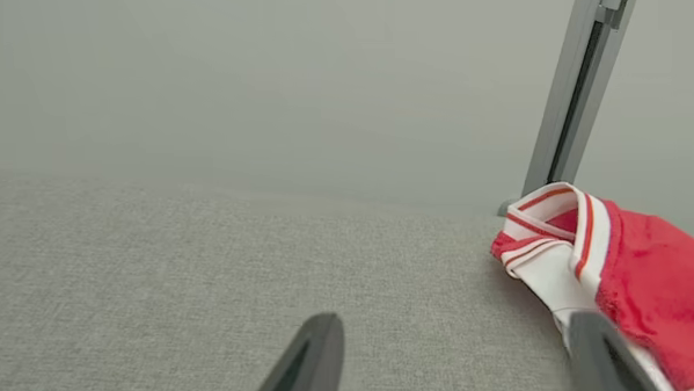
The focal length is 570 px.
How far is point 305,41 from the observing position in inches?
27.12

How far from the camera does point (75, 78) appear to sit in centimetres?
73.0

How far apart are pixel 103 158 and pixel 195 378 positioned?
587 millimetres

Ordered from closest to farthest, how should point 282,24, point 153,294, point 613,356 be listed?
point 613,356
point 153,294
point 282,24

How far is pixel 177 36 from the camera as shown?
0.699 metres

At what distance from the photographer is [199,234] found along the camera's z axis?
0.354m

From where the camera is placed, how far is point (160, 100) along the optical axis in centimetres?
73.3

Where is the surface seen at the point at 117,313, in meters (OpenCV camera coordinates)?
(-0.101, 0.054, 0.276)

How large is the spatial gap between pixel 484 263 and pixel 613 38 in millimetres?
449

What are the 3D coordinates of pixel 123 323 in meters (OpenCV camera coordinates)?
(-0.097, 0.057, 0.270)

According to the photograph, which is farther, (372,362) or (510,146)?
(510,146)

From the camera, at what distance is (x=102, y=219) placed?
0.365 meters

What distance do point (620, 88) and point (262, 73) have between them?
1.396 feet

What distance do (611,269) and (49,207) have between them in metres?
0.325

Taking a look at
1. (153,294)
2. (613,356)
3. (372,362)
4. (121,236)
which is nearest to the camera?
(613,356)

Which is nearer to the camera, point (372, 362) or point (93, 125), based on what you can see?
point (372, 362)

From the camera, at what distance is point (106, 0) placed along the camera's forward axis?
69.0 cm

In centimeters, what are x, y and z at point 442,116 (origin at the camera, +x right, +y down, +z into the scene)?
(11.7, -9.6, 71.0)

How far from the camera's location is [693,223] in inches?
29.09

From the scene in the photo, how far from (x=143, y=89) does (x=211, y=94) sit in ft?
0.244

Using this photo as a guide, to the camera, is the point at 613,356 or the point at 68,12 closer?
the point at 613,356

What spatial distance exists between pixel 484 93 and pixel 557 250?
1.459 ft

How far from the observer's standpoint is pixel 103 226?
35.9 centimetres
